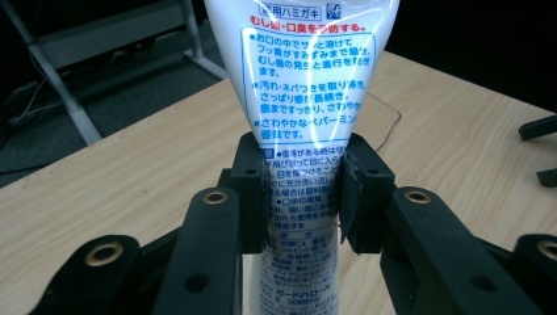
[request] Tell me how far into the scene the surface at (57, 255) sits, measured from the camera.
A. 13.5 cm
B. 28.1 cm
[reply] B. 28.1 cm
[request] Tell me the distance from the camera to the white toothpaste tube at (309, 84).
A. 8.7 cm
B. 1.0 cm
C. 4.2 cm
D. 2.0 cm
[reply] A. 8.7 cm
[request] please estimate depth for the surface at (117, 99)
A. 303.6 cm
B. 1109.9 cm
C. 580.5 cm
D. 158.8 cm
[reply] D. 158.8 cm
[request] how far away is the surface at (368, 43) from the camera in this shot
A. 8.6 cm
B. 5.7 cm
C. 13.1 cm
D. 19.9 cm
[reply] A. 8.6 cm
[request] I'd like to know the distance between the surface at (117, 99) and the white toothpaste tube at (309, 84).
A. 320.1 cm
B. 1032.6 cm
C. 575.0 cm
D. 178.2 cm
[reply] D. 178.2 cm
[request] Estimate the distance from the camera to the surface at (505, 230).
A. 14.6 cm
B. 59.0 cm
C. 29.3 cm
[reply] C. 29.3 cm
